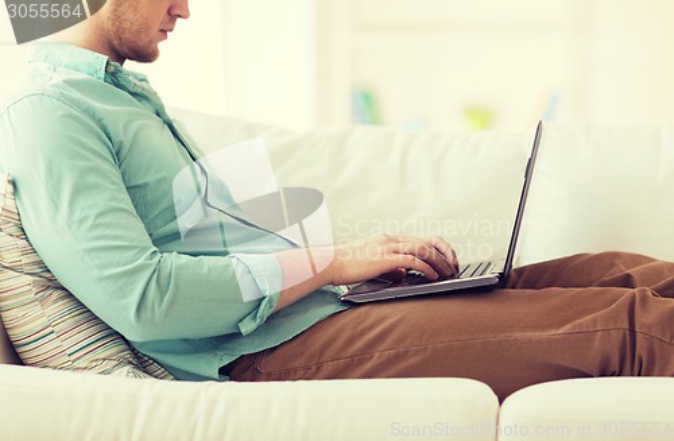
Estimate the distance that separates the laptop keyboard @ (461,273) and the shirt collar @ (81,61). Measure in m. Leave out the unit. Answer: 0.63
Of the two, the point at (572,147) and the shirt collar, which one is farther back? Answer: point at (572,147)
Estimate depth: the laptop keyboard. Measure in m. Leave out the unit. Answer: 2.27
How far back from the lens is the laptop (m)? Leave out the unit. Answer: 2.24
Which lies at the greater depth: the point at (293,220) or the point at (542,301)? Answer: point at (293,220)
From where this photo was taken, how far away is the point at (642,139) (m)? Leave out the unit. Answer: 2.58
